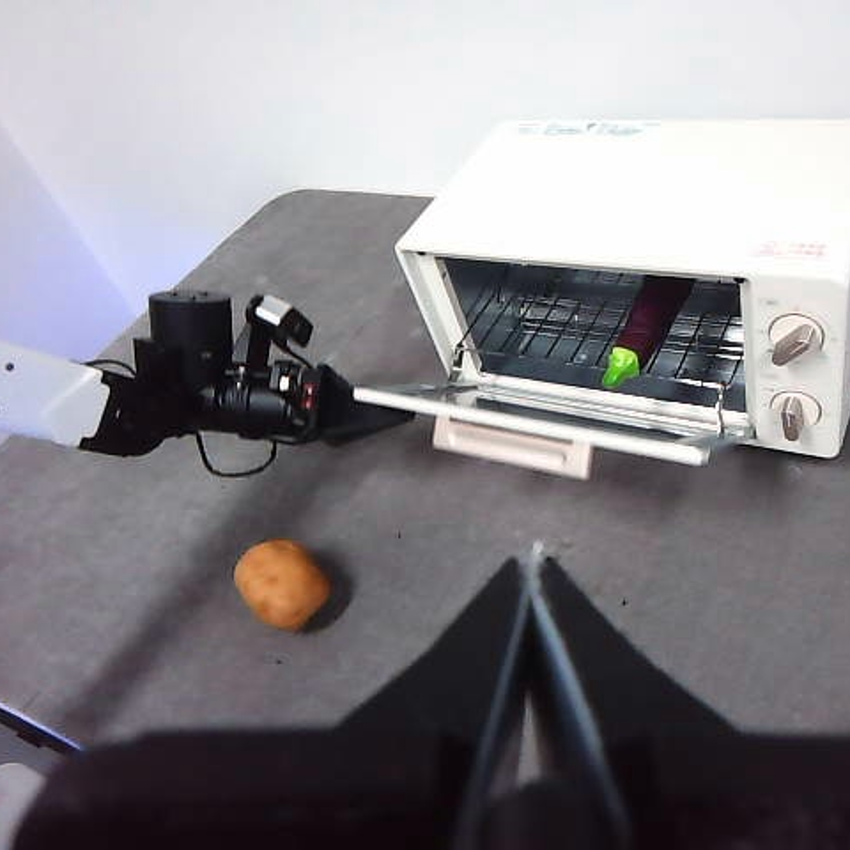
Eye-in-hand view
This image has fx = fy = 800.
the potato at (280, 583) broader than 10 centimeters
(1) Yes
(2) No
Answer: 2
